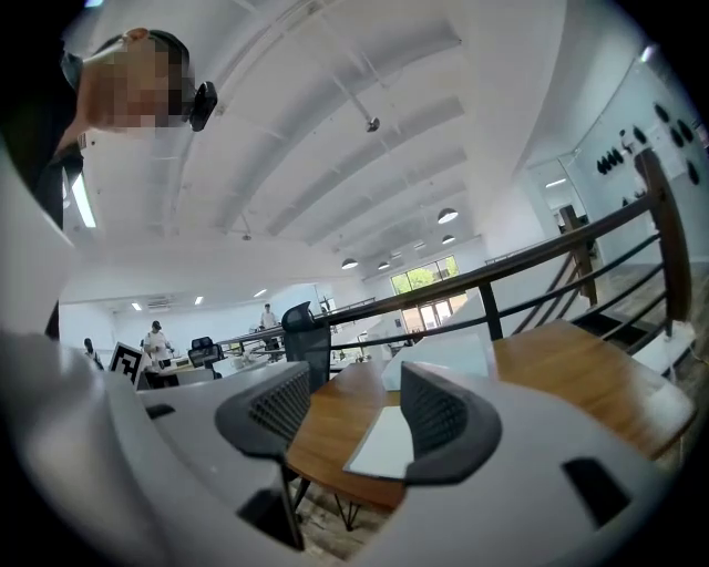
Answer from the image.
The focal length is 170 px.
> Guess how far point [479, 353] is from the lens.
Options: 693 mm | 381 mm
381 mm
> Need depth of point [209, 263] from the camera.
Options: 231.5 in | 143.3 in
143.3 in
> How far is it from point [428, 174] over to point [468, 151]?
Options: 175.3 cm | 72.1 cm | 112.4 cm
112.4 cm
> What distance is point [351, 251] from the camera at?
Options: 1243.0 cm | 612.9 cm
612.9 cm
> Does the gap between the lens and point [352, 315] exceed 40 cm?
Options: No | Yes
Yes
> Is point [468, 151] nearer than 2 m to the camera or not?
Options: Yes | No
No
